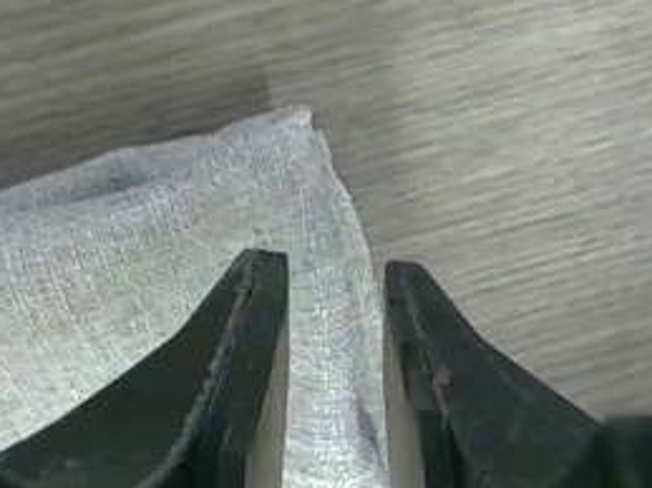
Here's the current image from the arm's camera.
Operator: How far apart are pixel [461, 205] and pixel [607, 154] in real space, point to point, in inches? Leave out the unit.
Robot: 1.2
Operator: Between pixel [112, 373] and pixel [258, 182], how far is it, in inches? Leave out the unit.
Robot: 1.6
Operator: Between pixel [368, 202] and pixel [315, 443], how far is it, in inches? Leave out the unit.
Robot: 1.8
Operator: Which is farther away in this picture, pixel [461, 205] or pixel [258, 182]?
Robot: pixel [461, 205]
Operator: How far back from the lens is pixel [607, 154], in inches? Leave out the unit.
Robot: 7.6
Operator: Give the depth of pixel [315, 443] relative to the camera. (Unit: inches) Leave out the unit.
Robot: 7.4
